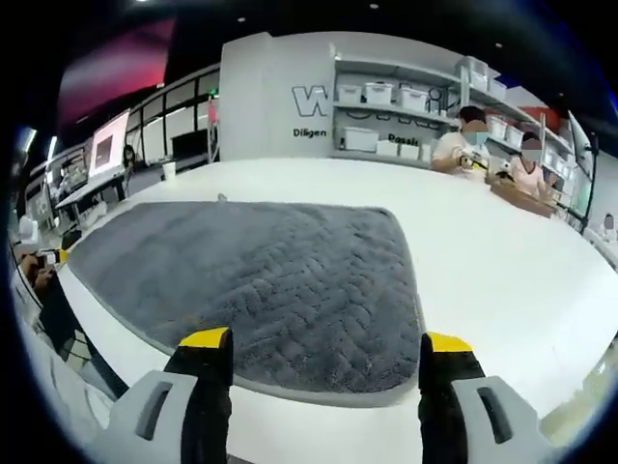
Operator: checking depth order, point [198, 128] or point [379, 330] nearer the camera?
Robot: Point [379, 330]
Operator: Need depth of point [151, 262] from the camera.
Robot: 21.5 centimeters
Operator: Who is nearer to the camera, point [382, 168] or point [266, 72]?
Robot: Point [382, 168]
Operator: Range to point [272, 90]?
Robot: 225.7 centimeters
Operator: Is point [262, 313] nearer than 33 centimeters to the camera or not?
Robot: Yes
